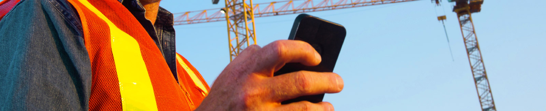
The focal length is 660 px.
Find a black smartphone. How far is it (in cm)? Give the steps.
Pixel: (322, 45)
Endpoints: (301, 100), (322, 19)
Size in the image = √((322 − 301)² + (100 − 19)²) = 84 px
Actual size ≈ 12.5 cm
Depth = focal length × actual size ÷ size in the image = 660 × 12.5 ÷ 84 = 98.2 cm
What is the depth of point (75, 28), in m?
1.097
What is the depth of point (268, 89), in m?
0.914
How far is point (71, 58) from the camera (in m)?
1.033
